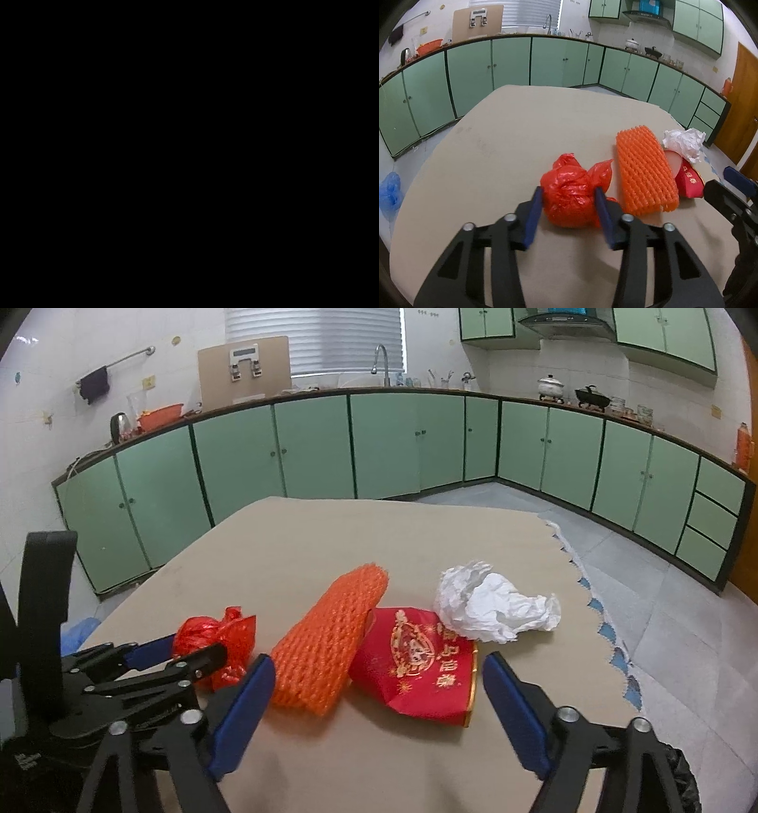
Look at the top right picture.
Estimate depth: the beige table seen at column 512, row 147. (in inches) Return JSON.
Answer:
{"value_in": 7.7}
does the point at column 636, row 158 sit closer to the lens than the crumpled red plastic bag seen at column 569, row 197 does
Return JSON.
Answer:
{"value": false}
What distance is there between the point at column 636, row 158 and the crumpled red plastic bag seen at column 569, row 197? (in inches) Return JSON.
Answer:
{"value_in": 3.9}
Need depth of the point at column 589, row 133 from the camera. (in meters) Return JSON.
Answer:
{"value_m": 0.242}
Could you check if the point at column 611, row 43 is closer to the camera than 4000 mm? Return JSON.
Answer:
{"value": true}
